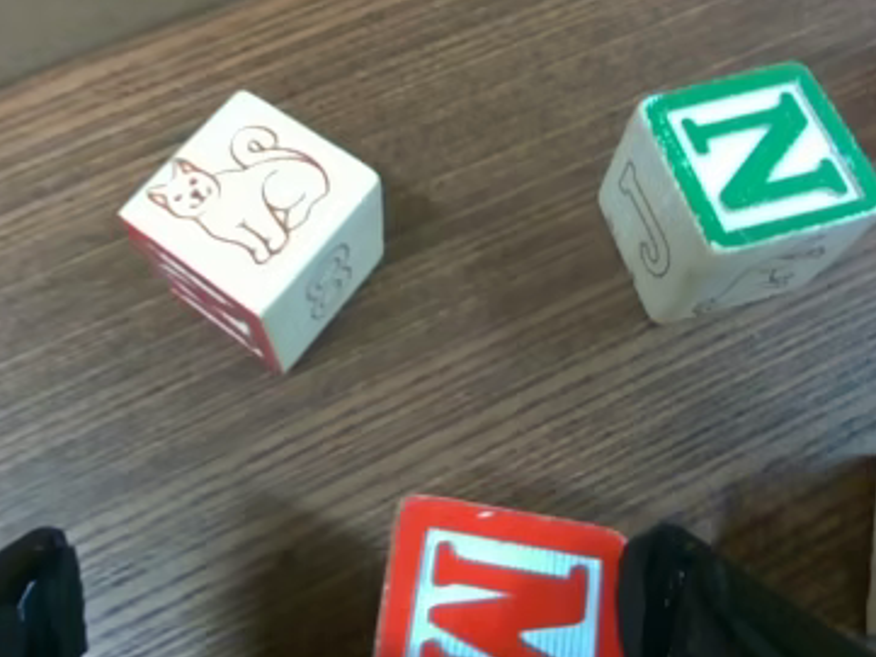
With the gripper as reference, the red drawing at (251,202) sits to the left.
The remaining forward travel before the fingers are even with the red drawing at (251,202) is 48 mm.
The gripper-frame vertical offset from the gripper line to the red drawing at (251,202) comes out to 30 mm up.
